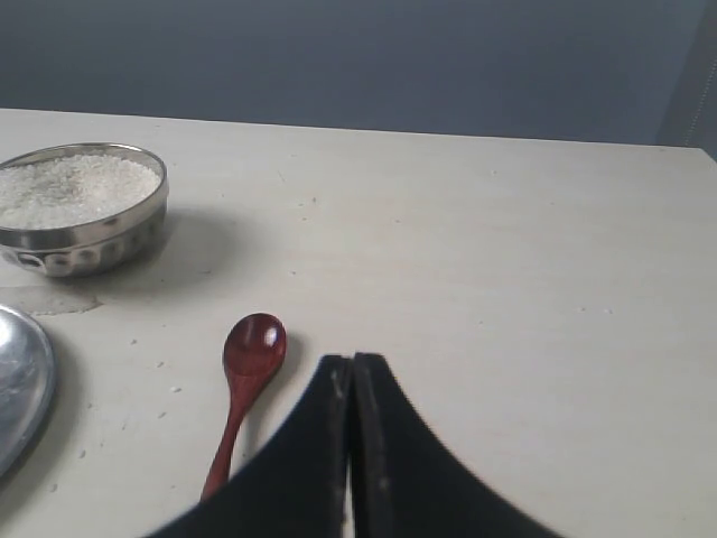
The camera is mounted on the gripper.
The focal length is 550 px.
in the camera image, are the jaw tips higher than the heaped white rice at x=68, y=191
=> no
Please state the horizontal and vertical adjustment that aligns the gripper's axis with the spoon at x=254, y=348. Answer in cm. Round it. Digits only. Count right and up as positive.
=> (-6, -11)
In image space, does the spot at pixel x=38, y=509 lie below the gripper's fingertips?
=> yes
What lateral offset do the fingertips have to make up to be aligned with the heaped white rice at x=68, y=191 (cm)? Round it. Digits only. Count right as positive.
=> -22
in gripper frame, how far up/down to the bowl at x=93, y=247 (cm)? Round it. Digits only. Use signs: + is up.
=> -6
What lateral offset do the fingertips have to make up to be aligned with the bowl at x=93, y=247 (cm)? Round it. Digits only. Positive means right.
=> -18
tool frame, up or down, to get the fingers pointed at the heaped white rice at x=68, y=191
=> down
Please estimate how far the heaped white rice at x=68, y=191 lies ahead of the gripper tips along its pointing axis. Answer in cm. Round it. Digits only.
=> 33
